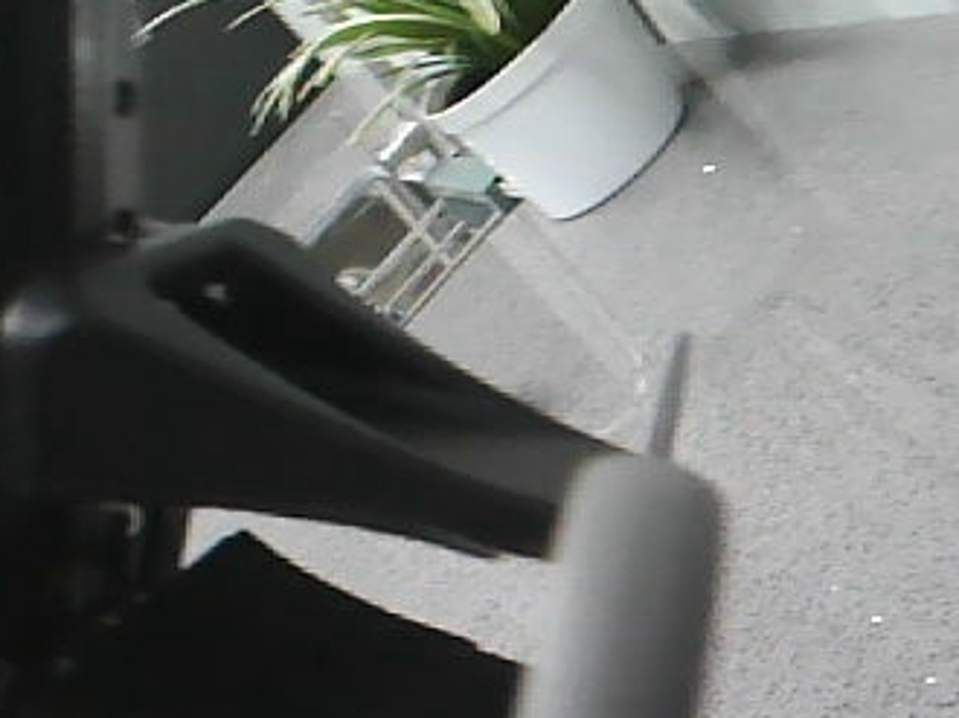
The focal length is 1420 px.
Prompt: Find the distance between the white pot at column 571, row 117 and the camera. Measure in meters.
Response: around 1.048 m

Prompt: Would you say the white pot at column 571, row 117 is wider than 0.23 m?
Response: no

